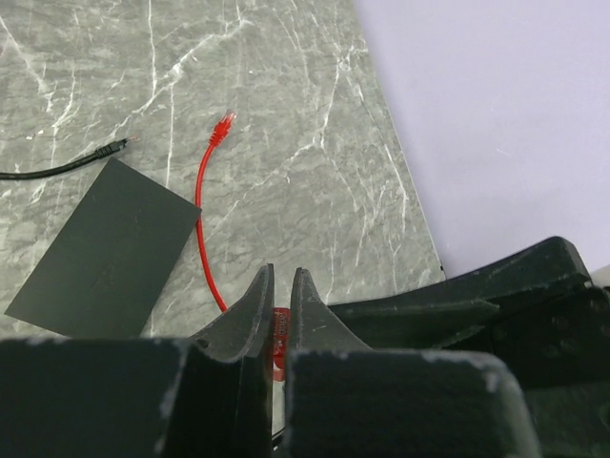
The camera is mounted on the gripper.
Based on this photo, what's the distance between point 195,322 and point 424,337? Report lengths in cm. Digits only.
27.5

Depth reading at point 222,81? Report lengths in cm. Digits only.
47.0

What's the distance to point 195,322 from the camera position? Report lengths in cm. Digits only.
38.9

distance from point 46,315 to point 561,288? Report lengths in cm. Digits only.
34.6

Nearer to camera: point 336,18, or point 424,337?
point 424,337

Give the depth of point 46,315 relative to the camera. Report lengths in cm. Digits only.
29.7

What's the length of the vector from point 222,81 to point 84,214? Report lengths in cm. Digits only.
24.3

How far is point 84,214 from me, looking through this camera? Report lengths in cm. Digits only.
32.7

